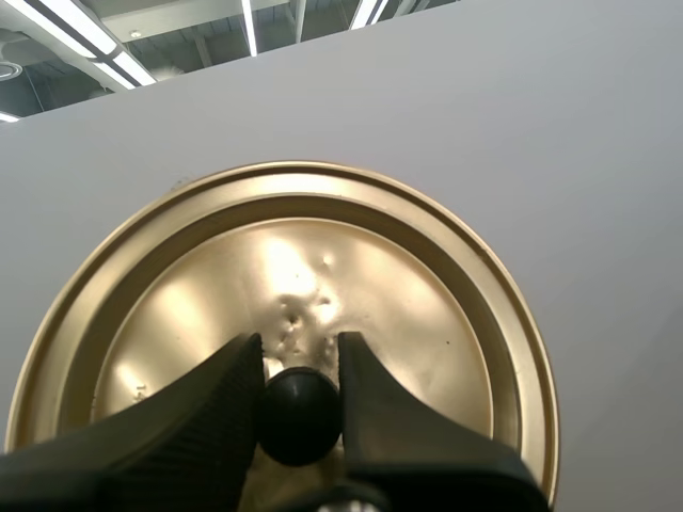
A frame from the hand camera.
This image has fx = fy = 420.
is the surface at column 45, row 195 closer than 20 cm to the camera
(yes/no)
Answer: No.
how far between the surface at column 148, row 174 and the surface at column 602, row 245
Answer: 45.7 cm.
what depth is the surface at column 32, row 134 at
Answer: 34.2 cm.
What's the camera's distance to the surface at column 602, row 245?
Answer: 44.1 cm.
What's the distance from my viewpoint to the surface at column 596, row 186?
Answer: 42.8 cm.
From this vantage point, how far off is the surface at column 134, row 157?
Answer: 35.5 cm.
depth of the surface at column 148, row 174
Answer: 35.8 cm.
